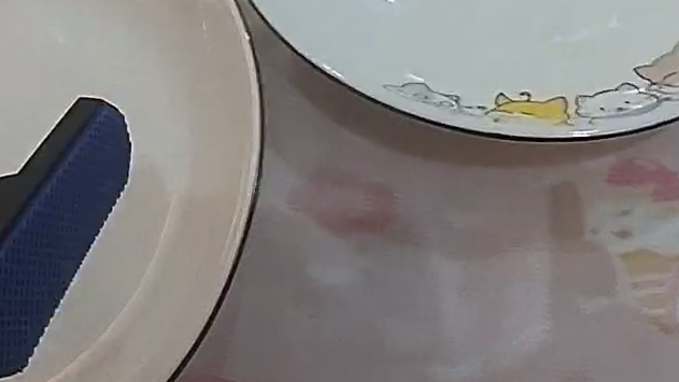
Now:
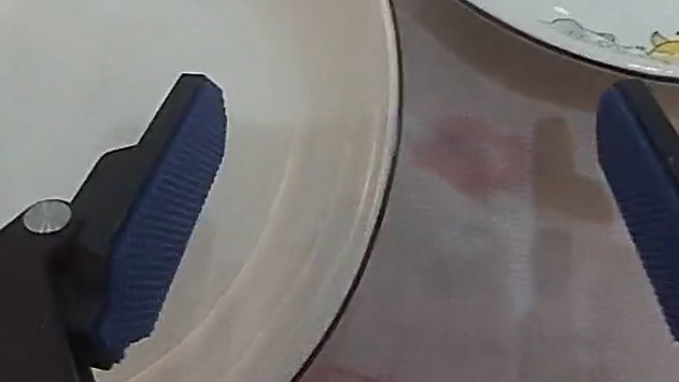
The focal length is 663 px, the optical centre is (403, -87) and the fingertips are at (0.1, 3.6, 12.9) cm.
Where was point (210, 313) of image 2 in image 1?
[107, 330]
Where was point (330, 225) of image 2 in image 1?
[204, 253]
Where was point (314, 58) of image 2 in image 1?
[198, 117]
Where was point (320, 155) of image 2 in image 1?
[200, 197]
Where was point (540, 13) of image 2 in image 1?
[390, 78]
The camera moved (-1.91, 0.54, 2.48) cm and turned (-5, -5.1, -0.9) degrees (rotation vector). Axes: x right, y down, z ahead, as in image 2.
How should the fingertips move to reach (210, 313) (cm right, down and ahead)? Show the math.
Same point in image 1: (107, 330)
Lens distortion: too large to triangulate
Depth ~ 11.6 cm
Right of the camera ~ -4.0 cm
Down from the camera ~ 8.4 cm
From the fingertips = (right, down, depth) - fingertips = (-4.0, 8.4, 11.6) - (0.1, 3.6, 12.9) = (-4.1, 4.8, -1.3) cm
If I closed now, would that point be between the fingertips? no
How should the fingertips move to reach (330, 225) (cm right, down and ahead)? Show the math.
Same point in image 1: (204, 253)
Lens distortion: too large to triangulate
Depth ~ 11.3 cm
Right of the camera ~ -1.4 cm
Down from the camera ~ 5.8 cm
From the fingertips = (right, down, depth) - fingertips = (-1.4, 5.8, 11.3) - (0.1, 3.6, 12.9) = (-1.5, 2.2, -1.6) cm
If I closed now, would that point be between the fingertips? maybe
